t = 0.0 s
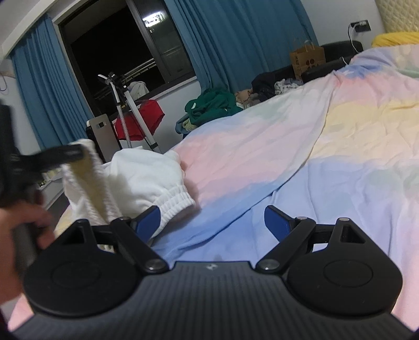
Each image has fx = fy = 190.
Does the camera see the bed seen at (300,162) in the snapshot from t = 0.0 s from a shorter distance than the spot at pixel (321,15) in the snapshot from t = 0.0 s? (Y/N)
Y
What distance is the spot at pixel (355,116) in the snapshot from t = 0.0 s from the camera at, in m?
0.38
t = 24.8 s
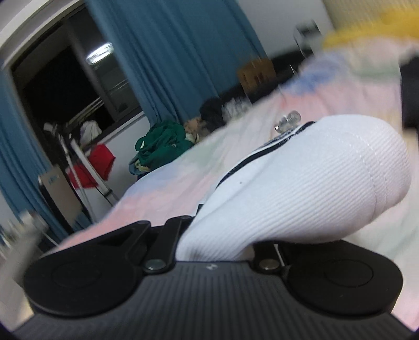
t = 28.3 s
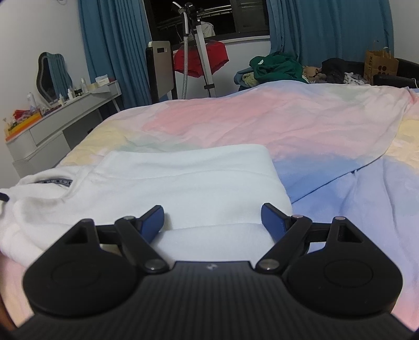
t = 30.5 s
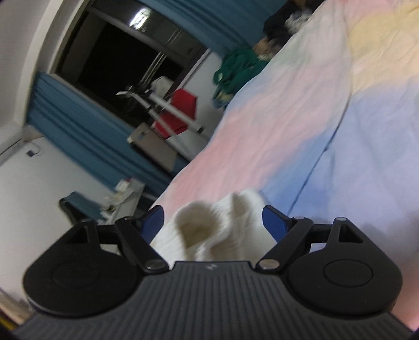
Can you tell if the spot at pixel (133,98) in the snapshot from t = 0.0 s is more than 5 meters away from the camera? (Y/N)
N
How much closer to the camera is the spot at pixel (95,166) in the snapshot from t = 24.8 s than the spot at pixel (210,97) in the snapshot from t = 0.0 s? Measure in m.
0.24
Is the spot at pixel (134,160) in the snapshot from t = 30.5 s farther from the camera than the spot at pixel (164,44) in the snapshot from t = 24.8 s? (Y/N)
Y
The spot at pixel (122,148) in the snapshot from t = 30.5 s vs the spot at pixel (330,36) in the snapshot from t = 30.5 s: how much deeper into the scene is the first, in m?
1.52
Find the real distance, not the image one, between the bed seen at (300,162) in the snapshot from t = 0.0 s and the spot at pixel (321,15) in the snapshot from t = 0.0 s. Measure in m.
1.85
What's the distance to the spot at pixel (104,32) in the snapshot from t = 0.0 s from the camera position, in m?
1.51
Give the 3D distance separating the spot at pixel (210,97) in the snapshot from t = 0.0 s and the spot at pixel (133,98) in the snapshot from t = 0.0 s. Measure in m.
1.16
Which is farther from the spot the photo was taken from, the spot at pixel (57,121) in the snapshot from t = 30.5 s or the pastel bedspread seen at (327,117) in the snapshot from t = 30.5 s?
spot at pixel (57,121) in the snapshot from t = 30.5 s
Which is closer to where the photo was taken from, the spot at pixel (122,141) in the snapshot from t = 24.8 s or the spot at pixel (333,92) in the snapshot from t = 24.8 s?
spot at pixel (333,92) in the snapshot from t = 24.8 s
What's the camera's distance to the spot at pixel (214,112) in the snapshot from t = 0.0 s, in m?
1.31
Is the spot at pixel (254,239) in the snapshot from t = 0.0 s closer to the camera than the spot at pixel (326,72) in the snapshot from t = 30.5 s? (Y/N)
Y
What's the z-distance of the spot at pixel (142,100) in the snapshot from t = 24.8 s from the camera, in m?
1.47
